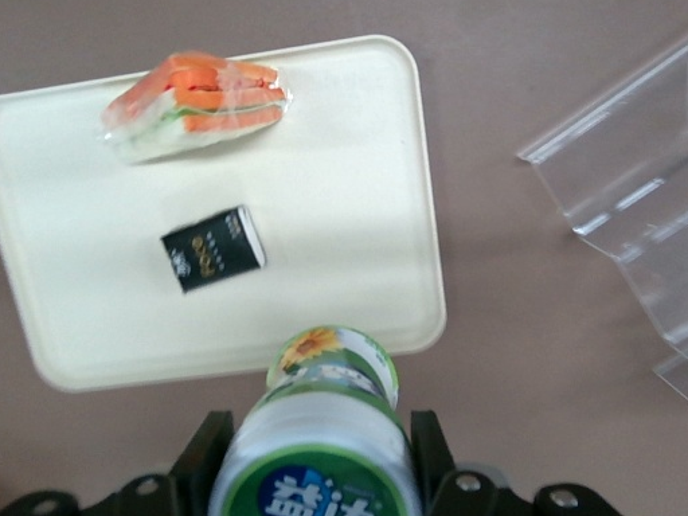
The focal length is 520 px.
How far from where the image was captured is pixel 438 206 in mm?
439

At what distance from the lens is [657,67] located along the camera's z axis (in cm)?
40.3

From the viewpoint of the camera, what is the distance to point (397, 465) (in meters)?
0.123

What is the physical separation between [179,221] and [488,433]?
34.3cm

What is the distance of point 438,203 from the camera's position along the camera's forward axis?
1.441 feet

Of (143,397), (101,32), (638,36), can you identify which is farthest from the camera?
(143,397)

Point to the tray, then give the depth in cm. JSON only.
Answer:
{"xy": [85, 319], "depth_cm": 48.2}

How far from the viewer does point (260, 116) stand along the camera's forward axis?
0.393m

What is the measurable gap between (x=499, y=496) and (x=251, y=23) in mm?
407

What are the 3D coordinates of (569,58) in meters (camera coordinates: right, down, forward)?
(0.180, -0.160, 0.406)

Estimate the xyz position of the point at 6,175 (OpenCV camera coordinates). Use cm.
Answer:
(-29.5, -7.2, 45.6)

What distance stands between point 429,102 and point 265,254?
0.622 feet

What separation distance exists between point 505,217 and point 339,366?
31.2 centimetres

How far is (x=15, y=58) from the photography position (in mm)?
434

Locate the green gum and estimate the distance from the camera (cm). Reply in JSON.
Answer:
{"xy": [319, 468], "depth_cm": 12.3}

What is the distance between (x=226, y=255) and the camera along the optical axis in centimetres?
42.9

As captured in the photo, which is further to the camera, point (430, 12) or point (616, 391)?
point (616, 391)

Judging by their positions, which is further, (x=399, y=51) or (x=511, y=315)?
(x=511, y=315)

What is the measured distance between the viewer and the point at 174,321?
0.476 metres
